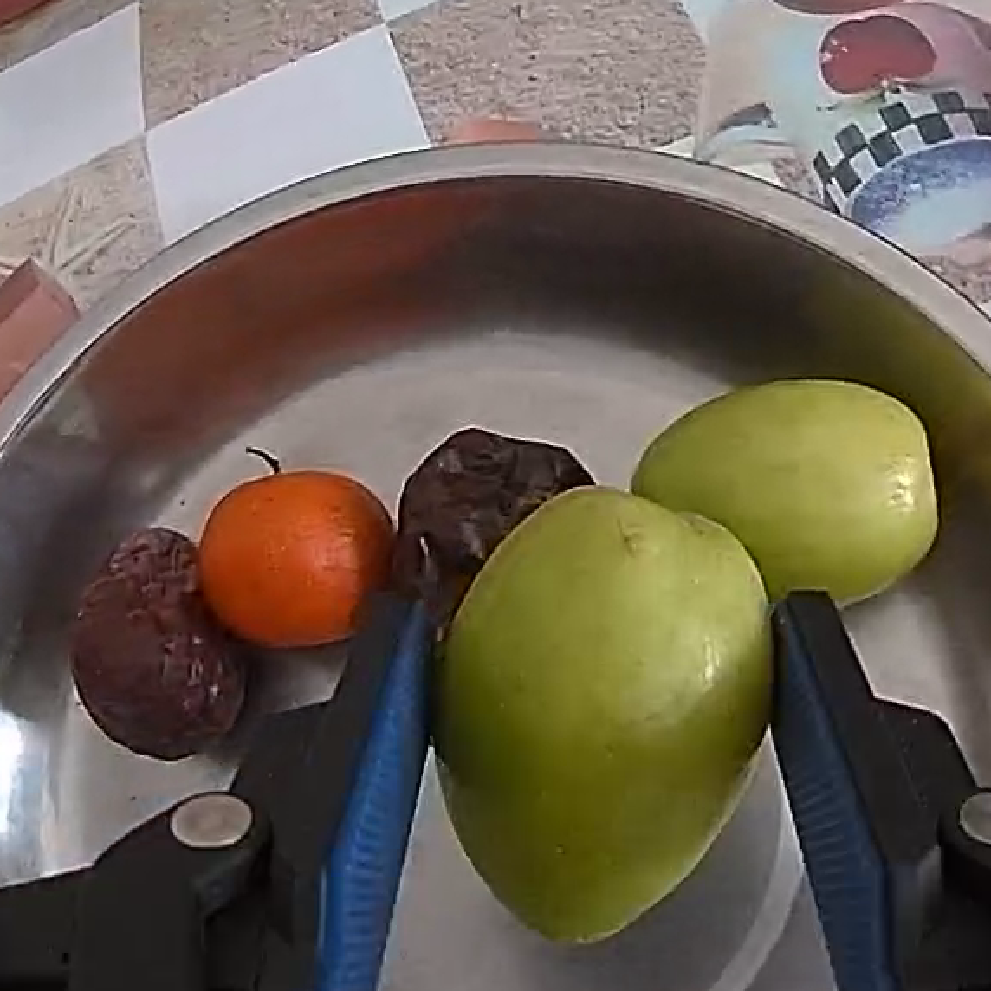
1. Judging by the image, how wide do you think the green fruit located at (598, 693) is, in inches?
The green fruit located at (598, 693) measures 1.4 inches across.
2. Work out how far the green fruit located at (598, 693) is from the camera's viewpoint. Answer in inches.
Looking through the camera, the green fruit located at (598, 693) is about 4.1 inches away.
